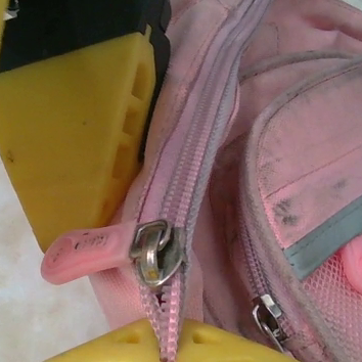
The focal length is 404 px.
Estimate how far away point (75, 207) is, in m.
0.107
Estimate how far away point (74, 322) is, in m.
0.185
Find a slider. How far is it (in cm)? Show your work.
Position in the image: (157, 251)
Edge pixels: (139, 276), (172, 225)
Apparent size = √((172 − 139)² + (276 − 225)²) = 61 px
Real size ≈ 1.3 cm
Distance from the camera = focal length × real size / apparent size = 404 × 1.3 / 61 = 8.6 cm
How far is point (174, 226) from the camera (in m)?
0.086
